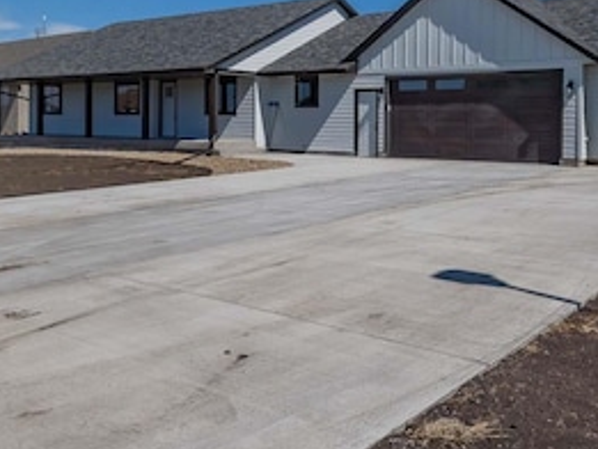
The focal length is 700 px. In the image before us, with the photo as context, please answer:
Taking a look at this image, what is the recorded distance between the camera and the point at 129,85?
1154 inches

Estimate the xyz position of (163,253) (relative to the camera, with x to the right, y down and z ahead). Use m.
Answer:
(-1.43, 0.28, 7.90)

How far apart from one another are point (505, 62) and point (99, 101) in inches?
718

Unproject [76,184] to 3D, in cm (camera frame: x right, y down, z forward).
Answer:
(-465, -93, 1553)

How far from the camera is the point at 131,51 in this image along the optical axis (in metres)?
30.2

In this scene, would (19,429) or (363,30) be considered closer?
(19,429)

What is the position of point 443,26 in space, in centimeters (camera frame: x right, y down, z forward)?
(445, -611, 2053)

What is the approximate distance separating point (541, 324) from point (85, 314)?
3.44 metres

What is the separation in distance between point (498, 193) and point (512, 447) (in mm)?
9479

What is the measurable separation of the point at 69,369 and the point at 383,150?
18.6m

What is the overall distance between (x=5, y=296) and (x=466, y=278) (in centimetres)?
397

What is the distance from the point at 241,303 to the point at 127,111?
82.8 feet

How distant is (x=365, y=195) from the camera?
12625 mm

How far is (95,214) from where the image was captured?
11078 millimetres

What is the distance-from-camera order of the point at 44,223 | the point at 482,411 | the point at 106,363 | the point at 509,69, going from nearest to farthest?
1. the point at 482,411
2. the point at 106,363
3. the point at 44,223
4. the point at 509,69

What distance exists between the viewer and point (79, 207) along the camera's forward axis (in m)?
11.9

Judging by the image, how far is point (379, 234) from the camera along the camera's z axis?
342 inches

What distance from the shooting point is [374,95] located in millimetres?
22582

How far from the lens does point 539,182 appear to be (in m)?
14.3

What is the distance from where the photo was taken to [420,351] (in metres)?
4.61

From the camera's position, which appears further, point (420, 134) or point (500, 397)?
point (420, 134)

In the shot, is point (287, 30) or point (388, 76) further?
point (287, 30)

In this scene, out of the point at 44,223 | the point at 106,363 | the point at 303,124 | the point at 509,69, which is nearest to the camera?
the point at 106,363
